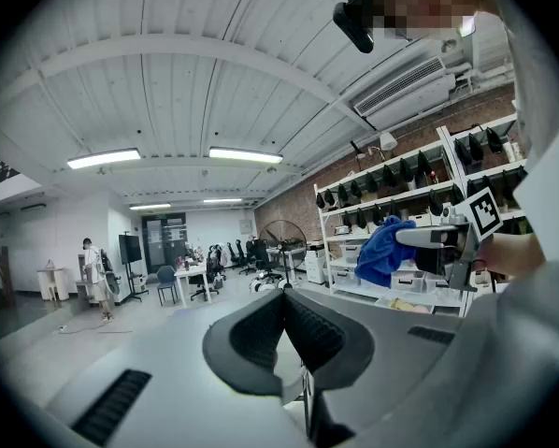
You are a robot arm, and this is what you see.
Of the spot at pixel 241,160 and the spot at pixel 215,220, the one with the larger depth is the spot at pixel 215,220.
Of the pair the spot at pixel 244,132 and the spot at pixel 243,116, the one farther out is the spot at pixel 244,132.
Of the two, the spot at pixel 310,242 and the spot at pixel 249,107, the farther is the spot at pixel 310,242.
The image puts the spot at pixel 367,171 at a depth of 1.62 m.
